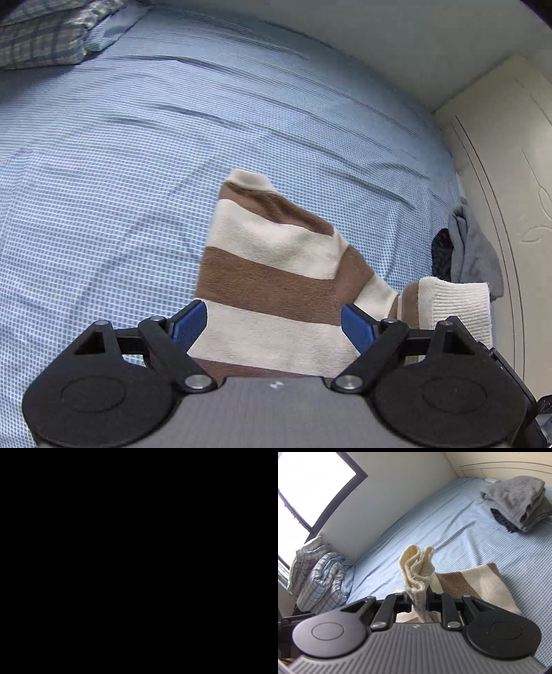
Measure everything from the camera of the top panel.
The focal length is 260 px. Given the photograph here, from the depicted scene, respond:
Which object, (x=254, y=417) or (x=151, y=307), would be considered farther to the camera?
(x=151, y=307)

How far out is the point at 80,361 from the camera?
0.175 ft

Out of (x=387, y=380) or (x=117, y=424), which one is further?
(x=387, y=380)

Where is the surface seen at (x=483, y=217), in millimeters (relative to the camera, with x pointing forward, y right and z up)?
(771, 787, 82)

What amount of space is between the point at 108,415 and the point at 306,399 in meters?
0.047

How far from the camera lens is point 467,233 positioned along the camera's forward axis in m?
0.504

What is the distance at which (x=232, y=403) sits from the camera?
0.050 m

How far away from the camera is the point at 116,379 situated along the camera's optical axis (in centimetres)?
5.1

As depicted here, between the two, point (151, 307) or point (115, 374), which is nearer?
point (115, 374)

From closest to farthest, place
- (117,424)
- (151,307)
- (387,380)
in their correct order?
(117,424), (387,380), (151,307)

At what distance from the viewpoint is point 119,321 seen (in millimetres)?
230

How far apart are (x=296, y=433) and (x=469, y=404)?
1.68 inches

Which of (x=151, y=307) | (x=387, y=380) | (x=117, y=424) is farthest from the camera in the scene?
(x=151, y=307)

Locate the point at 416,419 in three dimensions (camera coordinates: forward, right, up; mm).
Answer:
(41, 30, -40)

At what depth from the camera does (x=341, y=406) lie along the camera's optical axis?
49 mm

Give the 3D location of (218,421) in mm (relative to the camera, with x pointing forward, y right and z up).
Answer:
(44, -13, -39)

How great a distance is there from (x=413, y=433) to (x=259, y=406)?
1.38 inches

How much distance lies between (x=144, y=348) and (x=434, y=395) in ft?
0.319

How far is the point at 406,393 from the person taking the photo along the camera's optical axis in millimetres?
50

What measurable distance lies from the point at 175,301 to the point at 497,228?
1.035 metres

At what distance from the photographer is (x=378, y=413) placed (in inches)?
1.82

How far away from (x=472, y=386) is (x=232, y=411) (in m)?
0.062

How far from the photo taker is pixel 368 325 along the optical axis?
10.4cm
